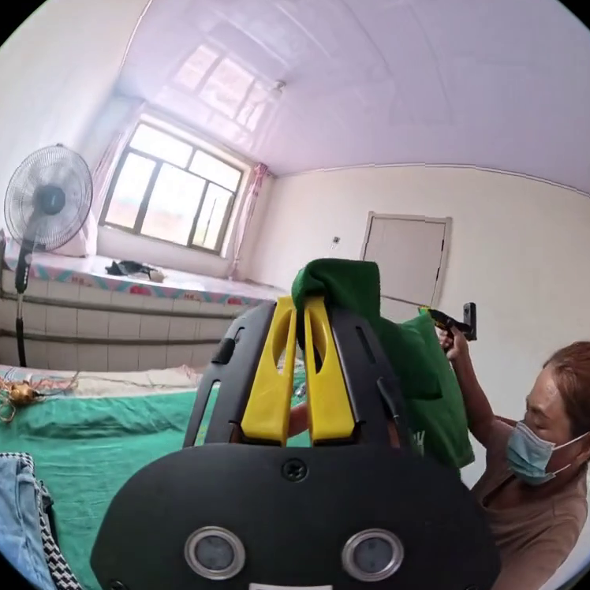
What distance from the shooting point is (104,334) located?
1.272 m

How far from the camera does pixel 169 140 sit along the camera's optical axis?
3102 millimetres

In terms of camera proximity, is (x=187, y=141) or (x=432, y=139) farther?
(x=187, y=141)

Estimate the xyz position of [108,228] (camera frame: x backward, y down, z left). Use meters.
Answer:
(-2.764, -1.085, 3.016)

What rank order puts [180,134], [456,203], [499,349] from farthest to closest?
[180,134] → [456,203] → [499,349]

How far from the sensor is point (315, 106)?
236.4 centimetres

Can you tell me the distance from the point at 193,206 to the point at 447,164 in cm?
448.2

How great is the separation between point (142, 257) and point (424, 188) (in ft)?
15.401

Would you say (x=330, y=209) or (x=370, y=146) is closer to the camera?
(x=370, y=146)

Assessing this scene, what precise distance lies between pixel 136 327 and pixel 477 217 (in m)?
4.006

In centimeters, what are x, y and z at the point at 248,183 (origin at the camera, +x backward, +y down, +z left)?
(-444.4, -242.3, 103.1)

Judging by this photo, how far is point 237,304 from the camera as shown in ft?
7.039

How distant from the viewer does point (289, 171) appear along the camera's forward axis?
4.443 m

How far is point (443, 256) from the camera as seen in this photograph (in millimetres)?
2564

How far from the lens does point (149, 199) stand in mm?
3216

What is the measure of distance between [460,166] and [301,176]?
9.980 ft

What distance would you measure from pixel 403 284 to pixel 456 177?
185.0 cm

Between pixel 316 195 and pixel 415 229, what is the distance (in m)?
2.004

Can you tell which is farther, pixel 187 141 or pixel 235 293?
pixel 187 141

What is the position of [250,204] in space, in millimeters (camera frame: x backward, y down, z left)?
(-4453, -1912, 952)

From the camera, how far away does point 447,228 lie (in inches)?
100.48

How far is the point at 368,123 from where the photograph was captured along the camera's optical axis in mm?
2419

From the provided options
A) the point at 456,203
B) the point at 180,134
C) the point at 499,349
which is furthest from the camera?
the point at 180,134
